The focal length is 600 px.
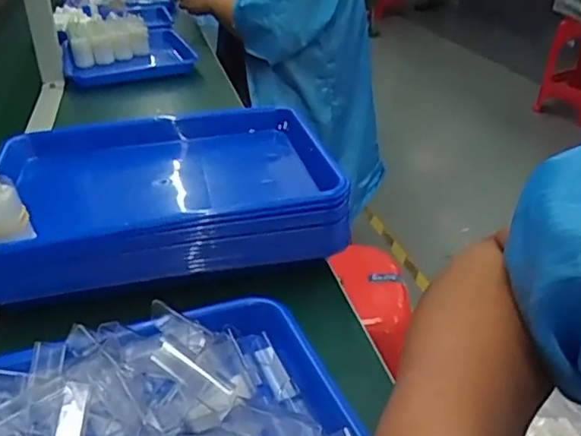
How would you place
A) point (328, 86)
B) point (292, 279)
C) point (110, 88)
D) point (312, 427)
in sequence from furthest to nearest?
point (328, 86) > point (110, 88) > point (292, 279) > point (312, 427)

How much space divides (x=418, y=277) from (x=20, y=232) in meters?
1.468

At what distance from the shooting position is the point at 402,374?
269 mm

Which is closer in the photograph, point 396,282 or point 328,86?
point 396,282

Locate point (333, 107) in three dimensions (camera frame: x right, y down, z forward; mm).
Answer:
(103, -269, 1469)

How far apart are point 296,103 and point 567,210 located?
1.211m

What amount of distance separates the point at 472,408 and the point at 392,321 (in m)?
0.824

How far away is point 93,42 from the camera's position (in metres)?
1.159

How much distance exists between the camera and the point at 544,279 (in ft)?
0.877

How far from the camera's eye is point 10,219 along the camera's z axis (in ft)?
1.555

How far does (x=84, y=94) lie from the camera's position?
1.062 m

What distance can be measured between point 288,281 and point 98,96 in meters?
0.682

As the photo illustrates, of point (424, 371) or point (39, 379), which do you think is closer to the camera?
point (424, 371)

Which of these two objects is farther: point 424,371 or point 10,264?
point 10,264

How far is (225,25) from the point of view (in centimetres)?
133.0

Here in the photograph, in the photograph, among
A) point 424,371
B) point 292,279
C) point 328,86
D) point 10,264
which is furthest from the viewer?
point 328,86

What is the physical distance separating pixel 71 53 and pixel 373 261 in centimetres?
70.9

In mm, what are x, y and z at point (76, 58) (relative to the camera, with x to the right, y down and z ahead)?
(-412, -308, 1149)

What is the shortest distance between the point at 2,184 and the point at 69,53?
0.757 meters

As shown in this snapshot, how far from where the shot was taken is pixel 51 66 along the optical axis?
1044 millimetres

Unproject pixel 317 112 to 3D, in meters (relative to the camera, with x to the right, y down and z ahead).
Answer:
(0.066, -0.255, 1.453)

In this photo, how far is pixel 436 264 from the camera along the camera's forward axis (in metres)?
1.862

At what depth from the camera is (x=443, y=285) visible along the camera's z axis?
0.338m
